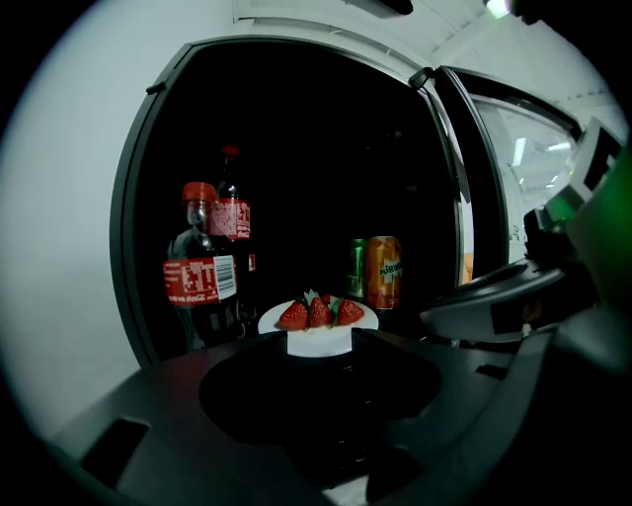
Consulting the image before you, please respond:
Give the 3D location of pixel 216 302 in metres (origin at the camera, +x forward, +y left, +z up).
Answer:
(0.095, 0.074, -0.036)

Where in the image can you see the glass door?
(494,177)

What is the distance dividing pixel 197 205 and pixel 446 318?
0.208 m

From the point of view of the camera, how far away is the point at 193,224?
0.308ft

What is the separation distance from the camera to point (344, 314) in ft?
0.536

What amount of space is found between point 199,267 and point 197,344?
65mm

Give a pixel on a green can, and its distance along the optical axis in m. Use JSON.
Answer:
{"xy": [355, 268], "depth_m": 0.261}

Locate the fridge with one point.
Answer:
[325,148]

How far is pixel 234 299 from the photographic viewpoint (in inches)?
4.46

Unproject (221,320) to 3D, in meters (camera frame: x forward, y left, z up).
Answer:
(0.102, 0.076, -0.054)

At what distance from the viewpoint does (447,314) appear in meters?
0.081

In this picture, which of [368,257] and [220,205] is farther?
[368,257]

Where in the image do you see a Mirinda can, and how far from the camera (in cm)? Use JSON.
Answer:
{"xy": [384, 270], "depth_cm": 20.3}

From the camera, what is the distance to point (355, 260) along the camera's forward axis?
25.9 centimetres

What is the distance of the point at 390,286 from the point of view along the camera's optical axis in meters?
0.204

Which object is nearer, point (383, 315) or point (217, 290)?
point (217, 290)

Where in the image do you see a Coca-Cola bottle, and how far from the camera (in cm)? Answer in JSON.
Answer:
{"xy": [200, 272], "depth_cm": 8.7}

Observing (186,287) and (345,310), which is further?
(345,310)

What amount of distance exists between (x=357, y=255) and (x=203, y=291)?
227 mm

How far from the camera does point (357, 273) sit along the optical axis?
0.257 meters

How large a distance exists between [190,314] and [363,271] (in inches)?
9.35

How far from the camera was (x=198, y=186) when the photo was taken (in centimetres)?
9.6
